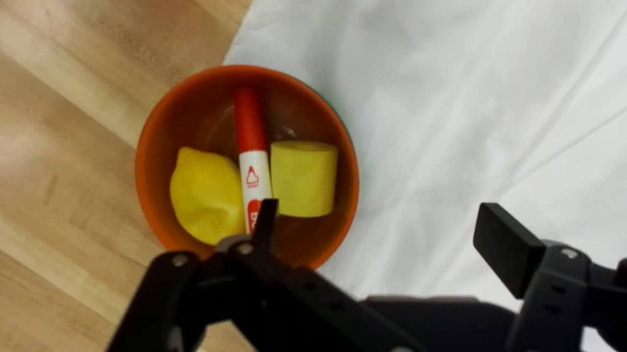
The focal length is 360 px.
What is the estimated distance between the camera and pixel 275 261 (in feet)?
0.350

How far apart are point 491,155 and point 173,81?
0.219 metres

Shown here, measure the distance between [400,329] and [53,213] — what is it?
11.13 inches

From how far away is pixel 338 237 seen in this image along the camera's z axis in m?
0.199

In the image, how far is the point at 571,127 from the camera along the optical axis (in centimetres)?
23.9

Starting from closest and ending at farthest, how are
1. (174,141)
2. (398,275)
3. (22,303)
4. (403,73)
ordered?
(174,141), (403,73), (398,275), (22,303)

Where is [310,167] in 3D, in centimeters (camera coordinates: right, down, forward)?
(-0.2, -0.5, 19.2)

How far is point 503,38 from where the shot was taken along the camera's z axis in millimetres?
225

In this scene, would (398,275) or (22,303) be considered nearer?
(398,275)

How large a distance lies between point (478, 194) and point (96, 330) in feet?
1.023

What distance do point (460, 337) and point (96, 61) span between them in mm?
262

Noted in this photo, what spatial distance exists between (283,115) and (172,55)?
0.084 meters

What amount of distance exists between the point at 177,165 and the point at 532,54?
0.750 feet

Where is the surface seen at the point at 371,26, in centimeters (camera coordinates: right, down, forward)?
(3.6, -9.3, 22.3)

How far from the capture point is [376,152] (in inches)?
9.54

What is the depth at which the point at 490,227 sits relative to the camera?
5.80 inches

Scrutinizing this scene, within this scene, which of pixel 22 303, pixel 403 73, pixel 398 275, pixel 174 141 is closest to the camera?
pixel 174 141

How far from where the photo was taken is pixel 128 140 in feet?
0.820

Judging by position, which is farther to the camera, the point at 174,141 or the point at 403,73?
the point at 403,73

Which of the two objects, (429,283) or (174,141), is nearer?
(174,141)

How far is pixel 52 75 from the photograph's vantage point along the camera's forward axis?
24.1 centimetres

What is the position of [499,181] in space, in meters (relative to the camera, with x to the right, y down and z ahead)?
(0.128, 0.003, 0.248)

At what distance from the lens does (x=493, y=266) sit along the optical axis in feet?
0.476
